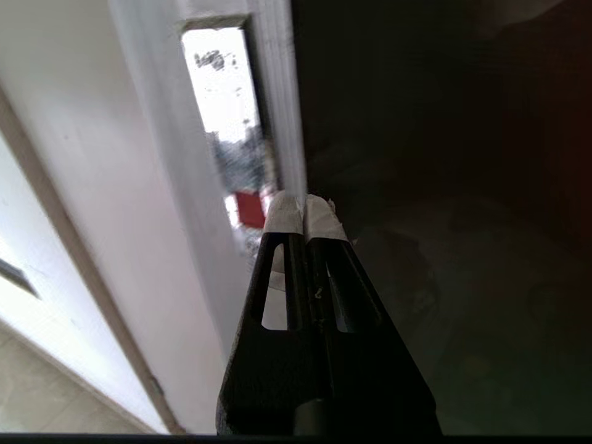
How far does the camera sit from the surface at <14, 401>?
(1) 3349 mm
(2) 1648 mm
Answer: 2
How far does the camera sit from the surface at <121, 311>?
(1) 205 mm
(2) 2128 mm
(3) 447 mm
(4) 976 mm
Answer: 4
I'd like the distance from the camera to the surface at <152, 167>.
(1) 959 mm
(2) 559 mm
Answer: 2
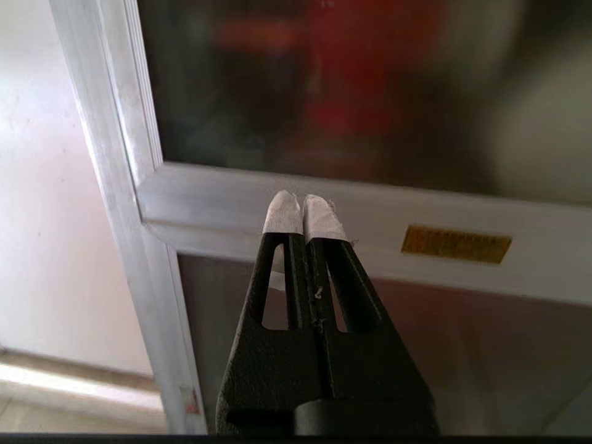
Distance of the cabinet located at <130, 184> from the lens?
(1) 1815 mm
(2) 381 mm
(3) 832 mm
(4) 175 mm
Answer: 2
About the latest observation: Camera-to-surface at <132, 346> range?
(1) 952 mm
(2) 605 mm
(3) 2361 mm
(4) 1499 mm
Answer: 1
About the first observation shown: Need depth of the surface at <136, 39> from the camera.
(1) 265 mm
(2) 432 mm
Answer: 2
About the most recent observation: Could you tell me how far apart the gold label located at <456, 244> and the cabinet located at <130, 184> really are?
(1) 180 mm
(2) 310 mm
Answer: 2
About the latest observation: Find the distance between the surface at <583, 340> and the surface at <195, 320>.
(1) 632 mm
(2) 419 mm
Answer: 2
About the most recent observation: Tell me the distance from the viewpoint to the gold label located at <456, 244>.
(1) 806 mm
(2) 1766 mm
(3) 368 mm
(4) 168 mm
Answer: 3
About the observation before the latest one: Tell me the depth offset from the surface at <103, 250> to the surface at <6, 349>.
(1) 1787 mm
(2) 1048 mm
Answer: 2
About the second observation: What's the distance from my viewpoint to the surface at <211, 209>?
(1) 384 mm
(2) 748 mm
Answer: 1
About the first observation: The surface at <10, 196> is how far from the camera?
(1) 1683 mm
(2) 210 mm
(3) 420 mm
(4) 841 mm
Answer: 4
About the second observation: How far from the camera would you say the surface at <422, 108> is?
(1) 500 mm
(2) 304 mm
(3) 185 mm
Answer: 2
